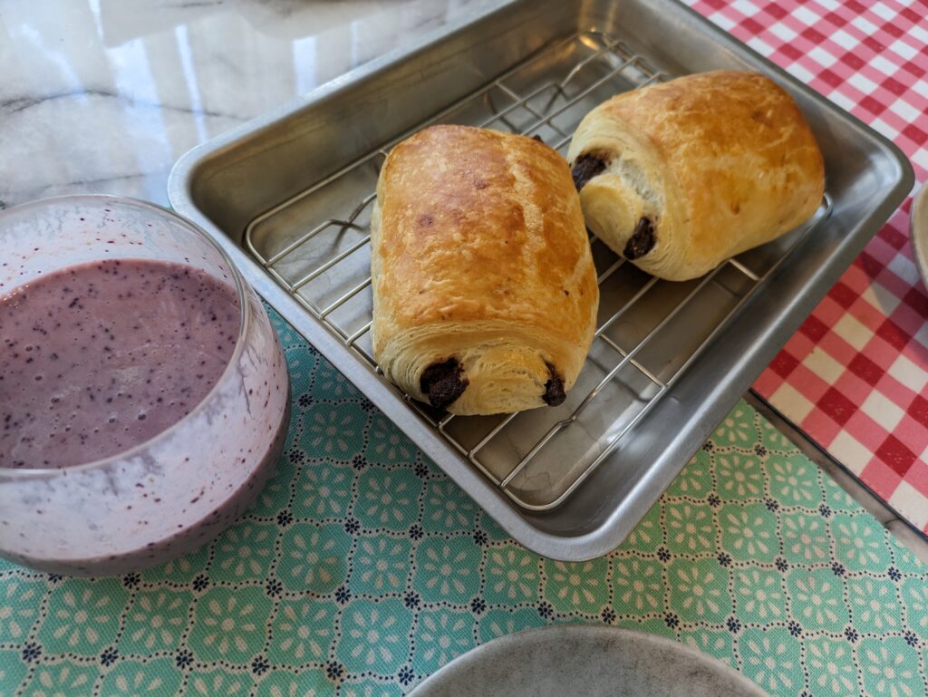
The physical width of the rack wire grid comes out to 5.9 inches.
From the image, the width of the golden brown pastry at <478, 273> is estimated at 2.8 inches.
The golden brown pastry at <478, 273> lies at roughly 11.8 inches from the camera.
